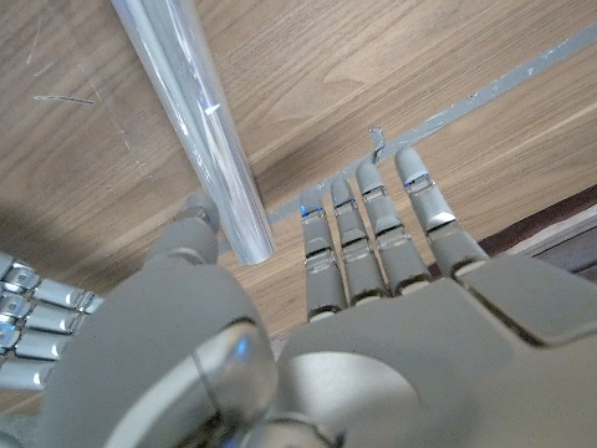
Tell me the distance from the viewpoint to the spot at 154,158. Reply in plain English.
About 0.276m.
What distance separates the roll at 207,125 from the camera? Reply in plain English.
I'd say 0.227m.
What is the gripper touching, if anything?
The robot hand's thumb appears to be touching a shiny, silvery cylinder.
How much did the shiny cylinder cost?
Can't tell from the photo.
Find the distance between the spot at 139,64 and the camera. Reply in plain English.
It's roughly 0.223m from the lens.
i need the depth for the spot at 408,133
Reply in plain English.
It's about 0.301m away.
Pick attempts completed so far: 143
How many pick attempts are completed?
143 pick attempts have been completed so far.
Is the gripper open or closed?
The robot hand is open, with its fingers apart from its thumb.
